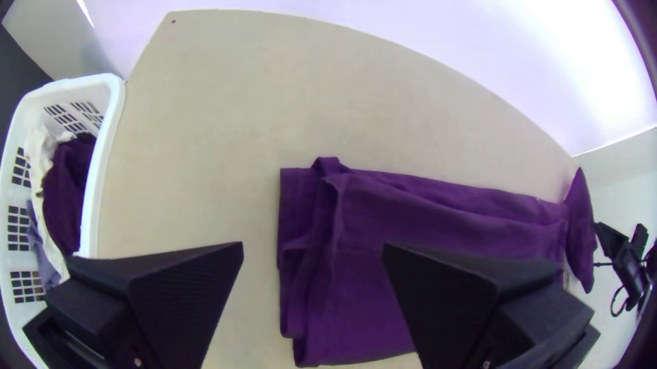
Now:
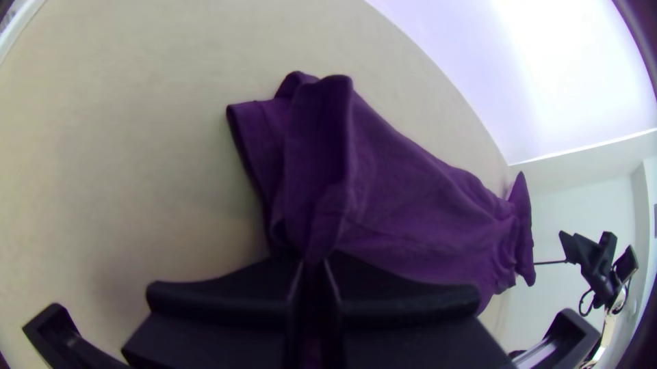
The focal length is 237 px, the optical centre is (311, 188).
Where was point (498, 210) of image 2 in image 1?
[543, 216]
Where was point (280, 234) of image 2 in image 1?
[296, 251]
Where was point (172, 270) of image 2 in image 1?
[243, 268]
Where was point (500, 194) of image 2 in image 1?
[557, 193]
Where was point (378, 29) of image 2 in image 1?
[392, 67]
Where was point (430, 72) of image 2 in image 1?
[457, 89]
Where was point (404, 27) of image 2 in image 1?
[425, 50]
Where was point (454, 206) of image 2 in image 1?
[461, 224]
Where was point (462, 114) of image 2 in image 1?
[500, 121]
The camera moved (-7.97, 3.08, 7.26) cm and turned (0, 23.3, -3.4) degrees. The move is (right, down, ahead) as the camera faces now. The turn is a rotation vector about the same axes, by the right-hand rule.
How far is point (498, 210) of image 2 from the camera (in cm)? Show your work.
Same point in image 1: (543, 216)
Lens distortion: too large to triangulate
Depth ≈ 32.7 cm
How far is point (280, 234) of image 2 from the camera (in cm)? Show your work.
Same point in image 1: (296, 251)
Lens distortion: small
With the camera's turn undone = (296, 251) rotated by (0, -23.3, 3.4) degrees = (186, 255)
Shift in x = 186 - 280 = -94 px
Pixels from centre = 186 - 311 = -125 px
Depth = (focal length × move right - pixels from centre × move ahead) / shift = (237 × (-7.97) - (-125) × 7.26) / (-94) = (-1888.89 - (-907.5)) / (-94) = -981.39 / (-94) = 10.4 cm
